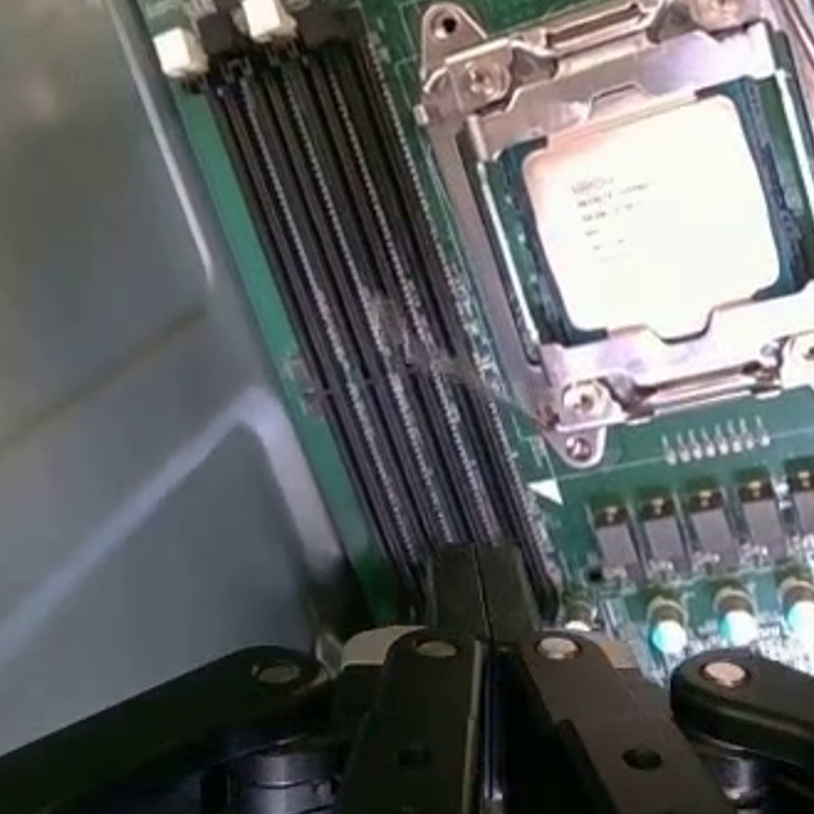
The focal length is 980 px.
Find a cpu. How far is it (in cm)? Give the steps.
Position in the image: (651, 216)
Edge pixels: (545, 261), (761, 188)
Size in pixels = sqrt((761 - 545)**2 + (261 - 188)**2) = 228 px
True size ~ 4.3 cm
Distance from the camera = focal length * true size / size in pixels = 980 * 4.3 / 228 = 18.5 cm
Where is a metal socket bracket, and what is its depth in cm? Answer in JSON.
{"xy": [604, 80], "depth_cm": 18.3}
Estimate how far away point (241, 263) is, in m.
0.221
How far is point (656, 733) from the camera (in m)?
0.087
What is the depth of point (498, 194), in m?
0.199
